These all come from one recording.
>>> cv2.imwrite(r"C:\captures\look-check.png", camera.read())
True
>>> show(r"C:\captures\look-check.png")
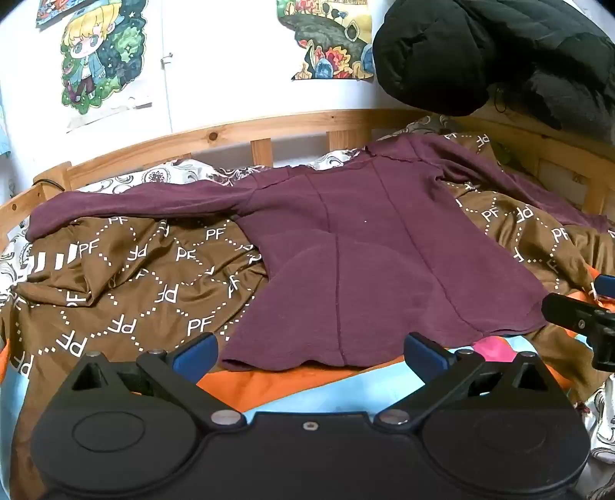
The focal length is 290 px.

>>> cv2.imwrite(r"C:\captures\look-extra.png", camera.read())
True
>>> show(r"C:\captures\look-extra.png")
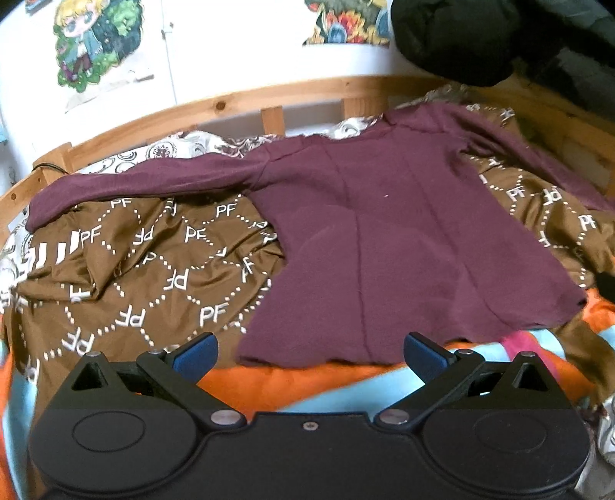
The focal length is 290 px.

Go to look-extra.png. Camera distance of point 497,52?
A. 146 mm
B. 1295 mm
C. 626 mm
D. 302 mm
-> D
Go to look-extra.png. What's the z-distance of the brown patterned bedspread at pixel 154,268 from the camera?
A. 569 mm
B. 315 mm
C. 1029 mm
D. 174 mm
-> B
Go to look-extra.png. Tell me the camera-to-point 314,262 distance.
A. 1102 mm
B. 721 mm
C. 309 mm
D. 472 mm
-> C
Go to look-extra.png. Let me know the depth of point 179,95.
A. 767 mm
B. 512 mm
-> B
